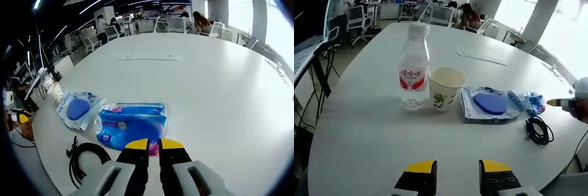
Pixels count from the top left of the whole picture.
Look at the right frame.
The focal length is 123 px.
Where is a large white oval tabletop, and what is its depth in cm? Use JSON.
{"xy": [373, 137], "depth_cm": 18.6}
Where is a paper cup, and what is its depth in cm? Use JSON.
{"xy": [444, 87], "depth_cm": 21.7}
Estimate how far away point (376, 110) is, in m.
0.225
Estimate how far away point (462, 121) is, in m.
0.272
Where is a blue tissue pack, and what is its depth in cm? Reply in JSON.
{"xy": [531, 102], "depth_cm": 39.3}
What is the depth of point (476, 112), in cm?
29.5
